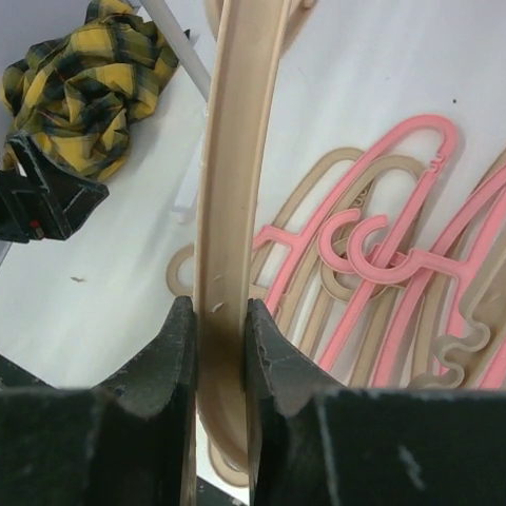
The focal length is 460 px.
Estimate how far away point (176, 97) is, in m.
0.746
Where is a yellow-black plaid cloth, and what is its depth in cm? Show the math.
Pixel: (83, 86)
Endpoints: (35, 45), (141, 118)
Apparent size = √((141 − 35)² + (118 − 45)²) = 129 px
Real size ≈ 19.3 cm
Distance from the camera = focal length × real size ÷ apparent size = 460 × 19.3 ÷ 129 = 68.8 cm
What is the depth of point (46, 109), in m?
0.695
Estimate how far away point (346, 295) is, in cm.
50.2
